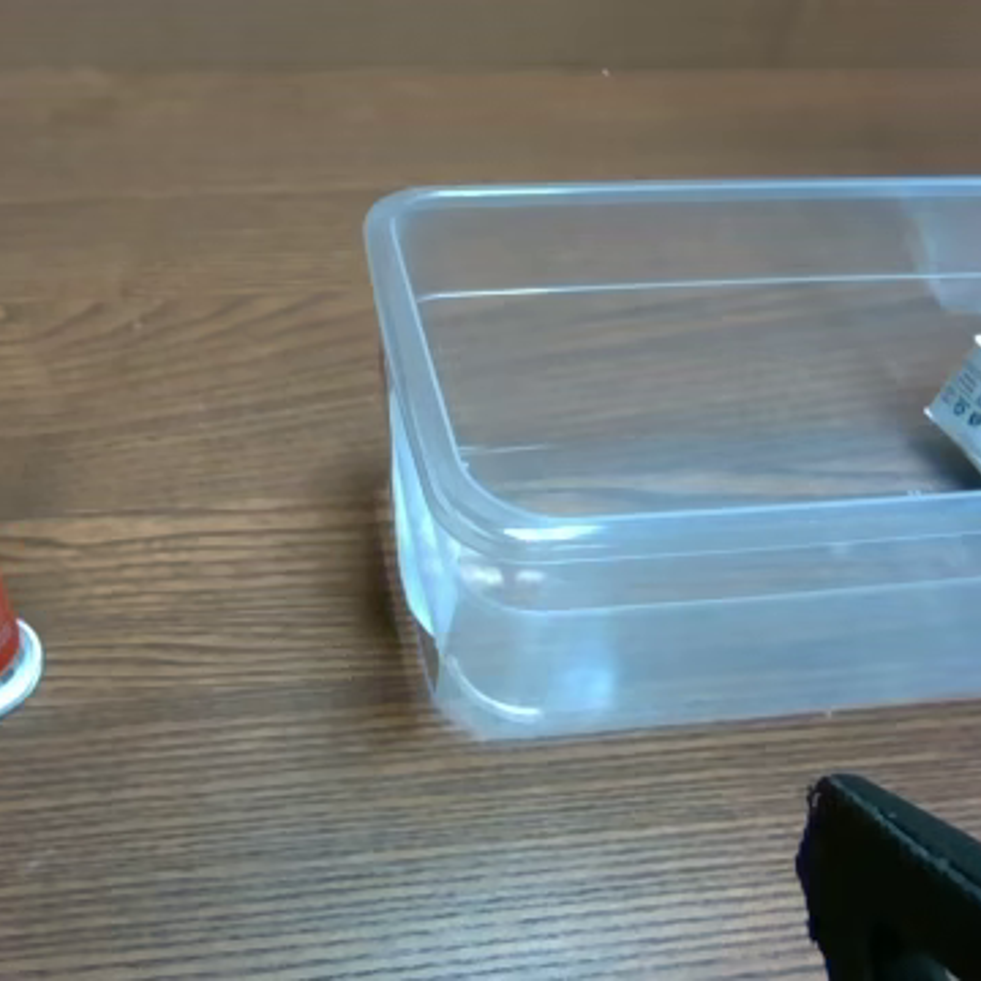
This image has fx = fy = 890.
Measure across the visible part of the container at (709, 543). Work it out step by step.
Actual size ~ 15.7 cm
Edge pixels: (804, 181), (818, 710)
Apparent size = sqrt((818 - 804)**2 + (710 - 181)**2) = 529 px
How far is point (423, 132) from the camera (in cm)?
49.8
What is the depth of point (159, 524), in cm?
29.0
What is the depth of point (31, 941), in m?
0.20
